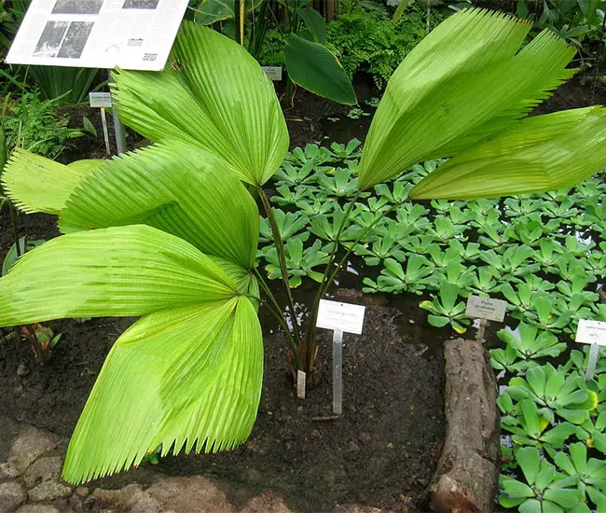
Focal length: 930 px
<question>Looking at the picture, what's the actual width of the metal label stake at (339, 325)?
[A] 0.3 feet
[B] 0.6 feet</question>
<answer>A</answer>
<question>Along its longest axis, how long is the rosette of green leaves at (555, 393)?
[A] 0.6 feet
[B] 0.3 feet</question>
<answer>A</answer>
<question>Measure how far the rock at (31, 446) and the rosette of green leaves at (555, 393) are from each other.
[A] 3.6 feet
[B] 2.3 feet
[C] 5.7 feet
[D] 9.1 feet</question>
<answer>A</answer>
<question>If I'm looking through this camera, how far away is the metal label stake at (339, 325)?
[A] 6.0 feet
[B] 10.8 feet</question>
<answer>A</answer>
